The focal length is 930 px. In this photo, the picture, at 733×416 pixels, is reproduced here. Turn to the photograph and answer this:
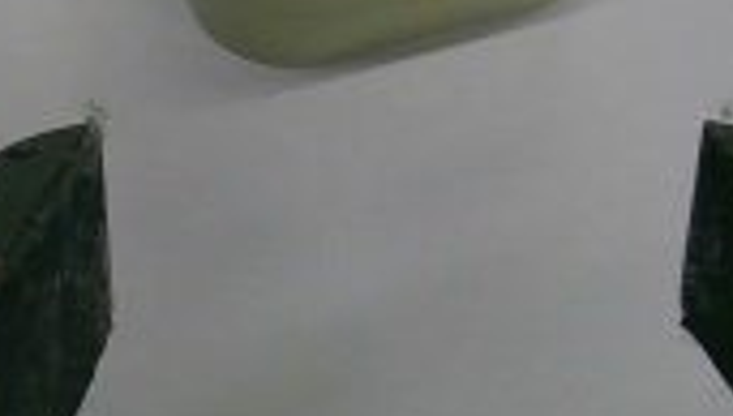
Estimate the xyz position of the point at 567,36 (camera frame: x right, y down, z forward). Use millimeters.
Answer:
(42, -36, 195)

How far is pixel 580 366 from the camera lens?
15.6 cm

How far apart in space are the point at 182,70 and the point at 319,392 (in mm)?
70

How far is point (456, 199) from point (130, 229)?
2.29 inches

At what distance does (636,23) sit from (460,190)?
0.199ft

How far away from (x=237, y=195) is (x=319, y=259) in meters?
0.019

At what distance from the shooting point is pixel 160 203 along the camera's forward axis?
0.537ft

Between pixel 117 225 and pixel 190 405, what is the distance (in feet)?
0.117

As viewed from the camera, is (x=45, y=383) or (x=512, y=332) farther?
(x=512, y=332)

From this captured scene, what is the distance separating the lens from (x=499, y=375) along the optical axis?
15.4 cm

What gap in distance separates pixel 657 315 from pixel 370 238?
50 mm

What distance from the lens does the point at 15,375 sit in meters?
0.075

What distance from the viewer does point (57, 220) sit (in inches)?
3.31

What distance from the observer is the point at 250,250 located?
0.161 meters

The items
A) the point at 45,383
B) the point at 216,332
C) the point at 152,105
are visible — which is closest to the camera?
the point at 45,383

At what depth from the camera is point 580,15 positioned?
199 millimetres

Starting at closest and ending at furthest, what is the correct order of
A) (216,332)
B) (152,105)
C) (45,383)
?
(45,383) < (216,332) < (152,105)

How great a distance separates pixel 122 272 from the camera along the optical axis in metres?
0.156

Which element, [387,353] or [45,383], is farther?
[387,353]

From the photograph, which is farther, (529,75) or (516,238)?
(529,75)

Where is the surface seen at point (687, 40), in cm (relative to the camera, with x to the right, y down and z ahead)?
(6.7, -3.5, 19.8)

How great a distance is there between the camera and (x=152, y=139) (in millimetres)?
171

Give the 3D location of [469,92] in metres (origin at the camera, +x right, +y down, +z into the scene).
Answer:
(0.020, -0.023, 0.185)
